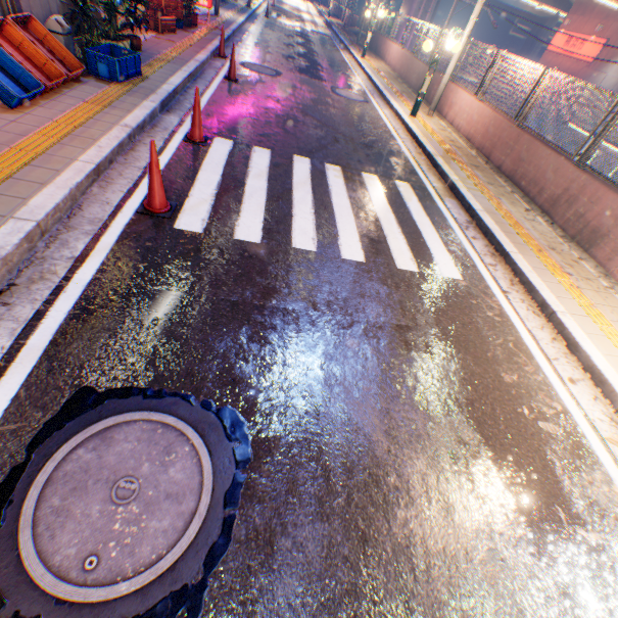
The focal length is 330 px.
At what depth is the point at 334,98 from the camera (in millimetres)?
10803

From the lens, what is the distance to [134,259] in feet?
11.4

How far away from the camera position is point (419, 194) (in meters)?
6.75

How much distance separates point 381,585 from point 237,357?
75.6 inches

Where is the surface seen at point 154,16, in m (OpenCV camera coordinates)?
(-4.66, -8.84, 9.72)

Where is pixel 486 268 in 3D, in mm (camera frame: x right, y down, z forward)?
(2887, -671, 5273)

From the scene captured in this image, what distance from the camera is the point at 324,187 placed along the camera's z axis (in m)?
5.86

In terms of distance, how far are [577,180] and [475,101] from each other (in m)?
5.28

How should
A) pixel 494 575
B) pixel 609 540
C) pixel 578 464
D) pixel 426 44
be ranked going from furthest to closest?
pixel 426 44
pixel 578 464
pixel 609 540
pixel 494 575

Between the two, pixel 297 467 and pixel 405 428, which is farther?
pixel 405 428

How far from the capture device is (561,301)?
4685 millimetres

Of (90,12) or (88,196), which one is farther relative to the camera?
(90,12)

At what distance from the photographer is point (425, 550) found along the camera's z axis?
7.47 ft

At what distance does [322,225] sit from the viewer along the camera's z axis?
4.93 metres

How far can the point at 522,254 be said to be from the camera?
5.46 meters

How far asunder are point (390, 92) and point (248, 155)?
10.2 m

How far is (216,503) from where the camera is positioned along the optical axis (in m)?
2.17

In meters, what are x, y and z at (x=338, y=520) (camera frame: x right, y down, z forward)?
(0.20, 1.45, 2.27)

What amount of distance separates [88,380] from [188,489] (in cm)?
114

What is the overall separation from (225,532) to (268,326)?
68.3 inches

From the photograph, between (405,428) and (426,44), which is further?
(426,44)

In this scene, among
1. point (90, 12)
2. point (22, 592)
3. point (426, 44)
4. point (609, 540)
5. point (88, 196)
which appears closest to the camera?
point (22, 592)

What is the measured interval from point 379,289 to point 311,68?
13.5 meters
